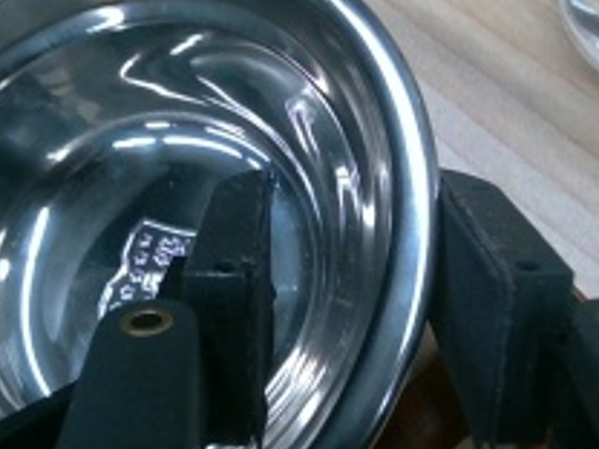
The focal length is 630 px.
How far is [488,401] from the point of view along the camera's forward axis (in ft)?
0.247

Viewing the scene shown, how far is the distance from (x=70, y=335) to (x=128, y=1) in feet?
0.237

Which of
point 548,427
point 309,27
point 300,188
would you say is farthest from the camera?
point 300,188

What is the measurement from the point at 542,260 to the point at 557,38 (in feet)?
0.321

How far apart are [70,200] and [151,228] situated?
0.021 metres

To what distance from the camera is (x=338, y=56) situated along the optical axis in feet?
0.322

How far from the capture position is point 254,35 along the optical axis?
0.120 m

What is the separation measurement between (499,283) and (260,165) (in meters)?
0.078

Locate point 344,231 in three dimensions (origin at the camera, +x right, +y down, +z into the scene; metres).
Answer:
(0.007, 0.001, 0.105)

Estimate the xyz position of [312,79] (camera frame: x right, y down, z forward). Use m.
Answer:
(0.002, -0.026, 0.112)

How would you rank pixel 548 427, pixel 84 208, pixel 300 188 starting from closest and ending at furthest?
pixel 548 427
pixel 300 188
pixel 84 208

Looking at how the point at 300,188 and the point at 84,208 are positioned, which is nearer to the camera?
the point at 300,188

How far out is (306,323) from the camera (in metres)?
0.112

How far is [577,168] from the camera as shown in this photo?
136 millimetres

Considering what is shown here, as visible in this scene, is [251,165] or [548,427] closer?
[548,427]

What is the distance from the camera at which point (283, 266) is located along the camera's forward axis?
12.9 cm

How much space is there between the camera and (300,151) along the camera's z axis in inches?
4.89

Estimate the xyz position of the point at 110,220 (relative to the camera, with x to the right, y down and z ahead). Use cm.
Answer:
(-4.4, -0.1, 14.7)

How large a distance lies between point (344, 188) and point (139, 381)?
5.5 cm

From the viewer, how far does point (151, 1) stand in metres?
0.126

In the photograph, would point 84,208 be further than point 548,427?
Yes

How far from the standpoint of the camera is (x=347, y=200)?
0.343ft
